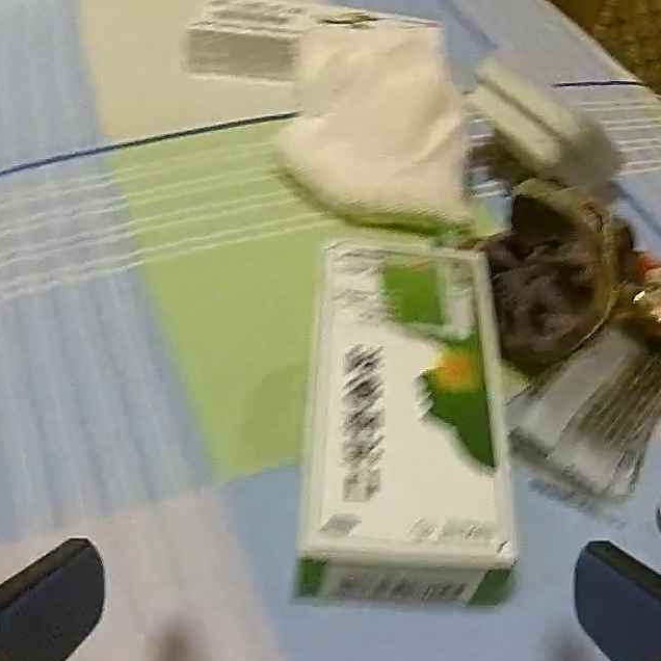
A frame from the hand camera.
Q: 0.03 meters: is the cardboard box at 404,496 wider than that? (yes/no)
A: yes
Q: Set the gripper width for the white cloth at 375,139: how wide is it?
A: 0.072 meters
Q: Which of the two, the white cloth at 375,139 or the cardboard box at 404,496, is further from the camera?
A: the white cloth
